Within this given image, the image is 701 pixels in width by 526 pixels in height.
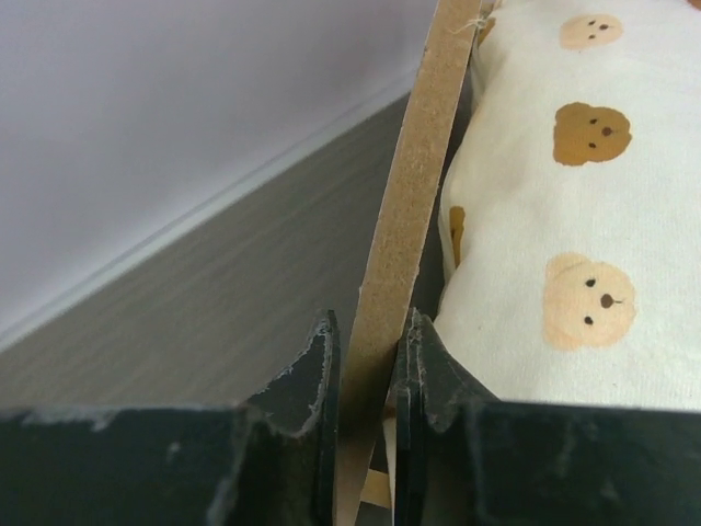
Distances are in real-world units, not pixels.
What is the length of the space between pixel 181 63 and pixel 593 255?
0.282m

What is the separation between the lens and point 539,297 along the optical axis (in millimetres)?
177

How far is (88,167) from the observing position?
1.070ft

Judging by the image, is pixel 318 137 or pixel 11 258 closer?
pixel 11 258

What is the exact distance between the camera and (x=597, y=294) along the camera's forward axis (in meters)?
0.172

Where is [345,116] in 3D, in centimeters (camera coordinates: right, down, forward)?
(-0.4, -14.3, 46.5)

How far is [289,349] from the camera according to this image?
0.357 metres

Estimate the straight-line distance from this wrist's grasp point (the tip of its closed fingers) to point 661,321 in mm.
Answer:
107

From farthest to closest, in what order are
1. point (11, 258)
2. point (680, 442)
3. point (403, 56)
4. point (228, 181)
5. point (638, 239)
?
point (403, 56), point (228, 181), point (11, 258), point (638, 239), point (680, 442)

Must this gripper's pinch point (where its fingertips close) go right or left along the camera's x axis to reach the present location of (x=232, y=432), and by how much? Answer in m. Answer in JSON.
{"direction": "left", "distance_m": 0.016}

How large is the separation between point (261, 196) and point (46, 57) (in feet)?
0.612

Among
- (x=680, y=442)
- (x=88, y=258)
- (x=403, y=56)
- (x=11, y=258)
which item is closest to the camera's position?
(x=680, y=442)

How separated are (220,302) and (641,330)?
0.964ft

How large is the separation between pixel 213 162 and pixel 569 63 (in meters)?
0.280

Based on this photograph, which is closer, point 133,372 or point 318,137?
point 133,372

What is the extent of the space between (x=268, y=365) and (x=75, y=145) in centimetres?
19.2

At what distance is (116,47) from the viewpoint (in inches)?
11.19

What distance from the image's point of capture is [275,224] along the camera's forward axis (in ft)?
1.338

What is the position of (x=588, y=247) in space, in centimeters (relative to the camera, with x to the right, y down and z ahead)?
(9.5, -0.6, 18.1)

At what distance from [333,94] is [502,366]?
34.2cm

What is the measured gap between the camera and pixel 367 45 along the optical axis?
1.425 feet

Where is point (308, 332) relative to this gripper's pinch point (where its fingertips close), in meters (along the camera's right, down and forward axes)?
(-0.039, 0.034, 0.213)

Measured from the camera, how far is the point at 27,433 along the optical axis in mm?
34

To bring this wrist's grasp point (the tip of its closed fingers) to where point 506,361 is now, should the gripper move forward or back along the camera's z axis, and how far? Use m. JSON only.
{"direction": "forward", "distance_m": 0.022}

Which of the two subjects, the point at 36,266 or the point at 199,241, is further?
the point at 199,241

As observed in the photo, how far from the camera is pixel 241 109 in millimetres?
382

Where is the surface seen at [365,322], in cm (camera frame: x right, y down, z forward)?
(0.4, 1.5, 12.1)
